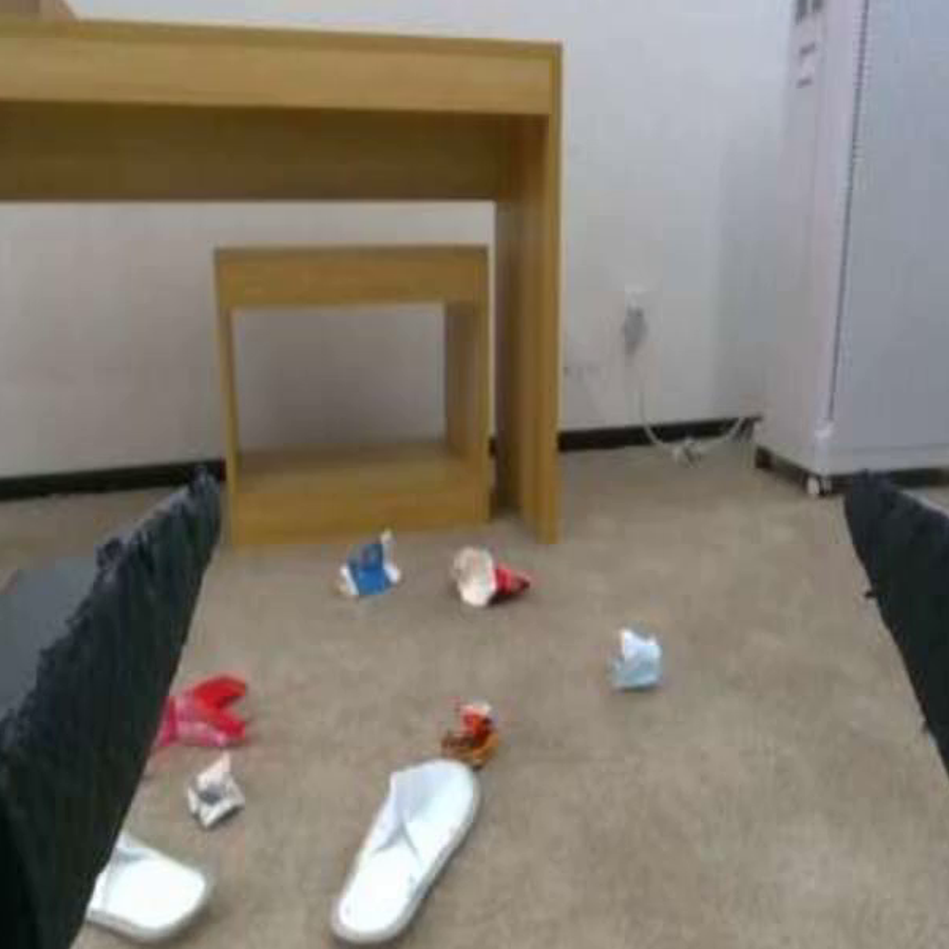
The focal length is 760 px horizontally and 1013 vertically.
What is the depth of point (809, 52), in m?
1.86
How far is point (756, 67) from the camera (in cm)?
227.0
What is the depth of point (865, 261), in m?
1.82
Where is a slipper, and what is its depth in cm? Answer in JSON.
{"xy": [405, 851], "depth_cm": 81.9}
